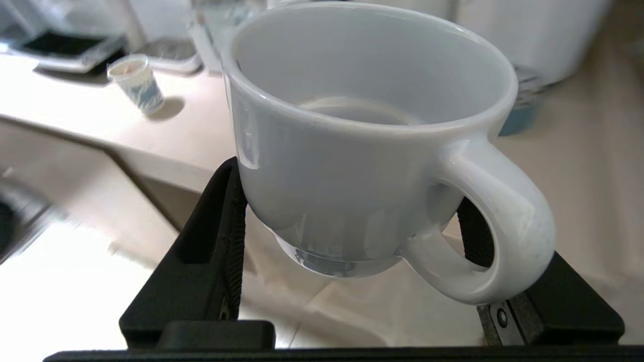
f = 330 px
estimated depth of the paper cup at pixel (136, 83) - 59.6 cm
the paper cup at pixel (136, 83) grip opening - 6.7 cm
